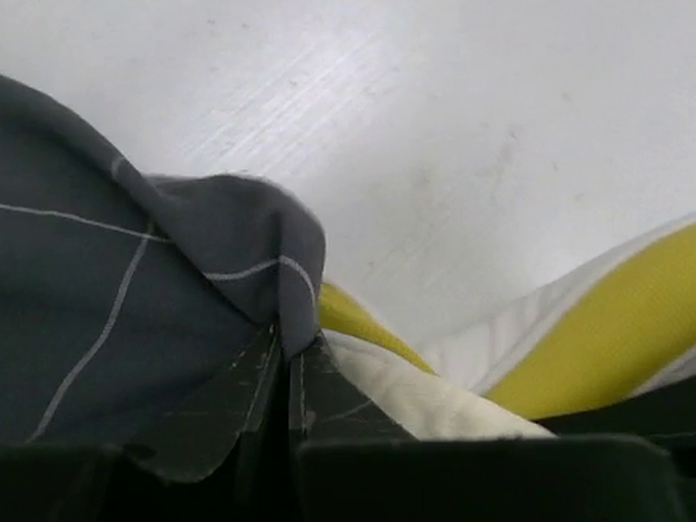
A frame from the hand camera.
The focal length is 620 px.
depth of point x=176, y=165
In cm, please. Use a full sentence.
Answer:
From the viewpoint of this photo, point x=176, y=165 is 34.8 cm away.
Can you estimate how far point x=386, y=286 is from point x=401, y=332 in cm? Use a full sentence.
Answer:
In the real scene, point x=401, y=332 and point x=386, y=286 are separated by 2.9 cm, point to point.
Looking at this photo, what's the depth of point x=401, y=332 in cm? Use a full sentence.
Answer:
In this image, the depth of point x=401, y=332 is roughly 37.6 cm.
Find the distance between point x=449, y=311 and the camera. In cm, please. Use a full sentence.
Answer:
Relative to the camera, point x=449, y=311 sits at a depth of 38.3 cm.
Does point x=208, y=100 or point x=19, y=487 sit farther from the camera? Use a full sentence.
Answer:
Between point x=208, y=100 and point x=19, y=487, the more distant from the lens is point x=208, y=100.
